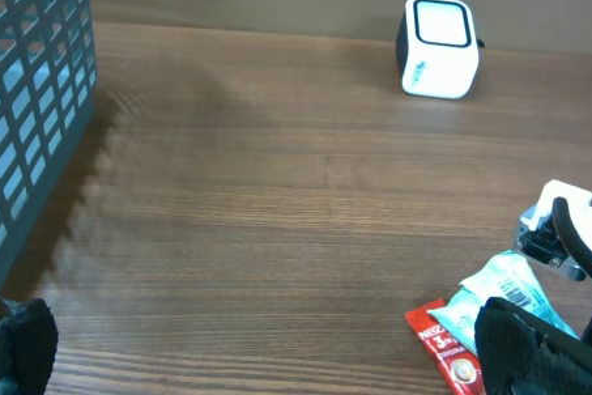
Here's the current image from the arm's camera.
What is the depth gap between the gripper fingertips and the green packet, along the approach direction only?
=> approx. 16.9 cm
From the jaws, how far left or right is the green packet?
=> 17.2 cm right
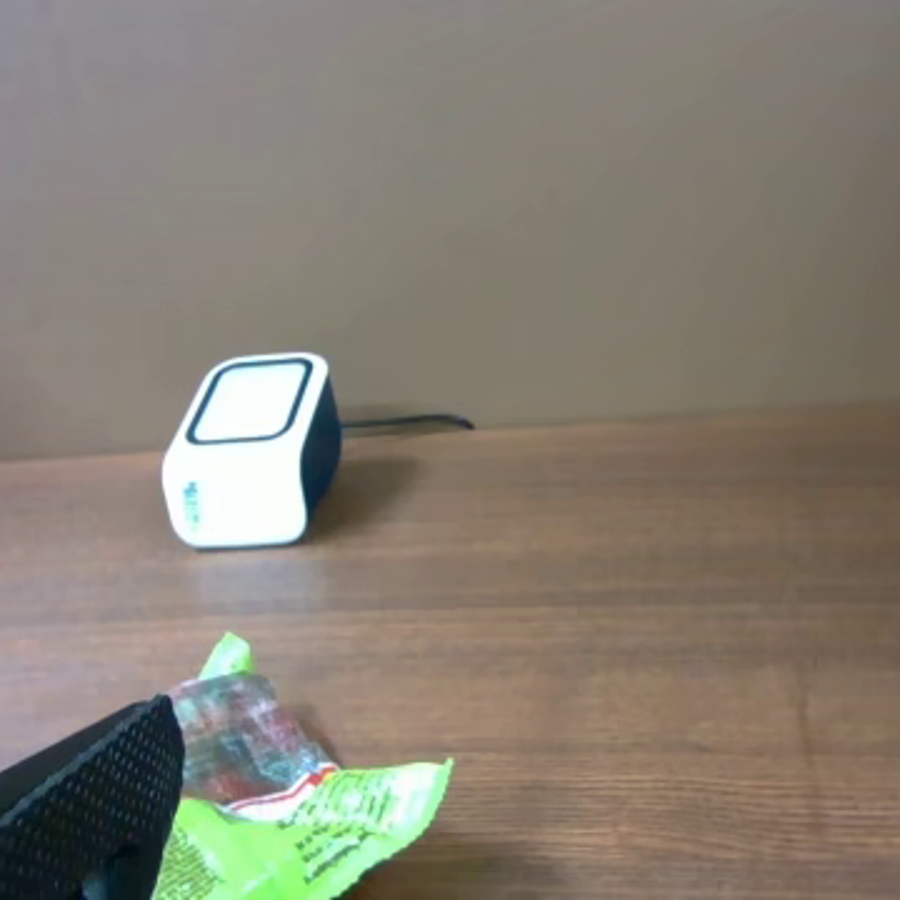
What is the depth gap between the gripper fingertips and the green packet located at <286, 848>, along the approach direction only?
=> approx. 10.5 cm
From the jaws, how far left or right is the green packet located at <286, 848>?
=> 8.9 cm left
